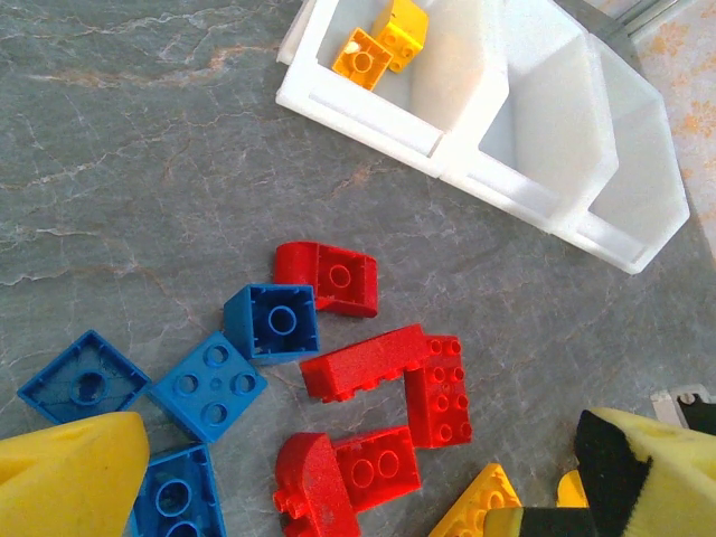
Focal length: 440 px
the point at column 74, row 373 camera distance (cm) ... 17
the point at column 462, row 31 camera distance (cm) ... 31
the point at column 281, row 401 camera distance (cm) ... 23
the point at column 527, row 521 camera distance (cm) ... 19
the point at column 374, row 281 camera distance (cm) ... 26
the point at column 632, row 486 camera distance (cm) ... 7
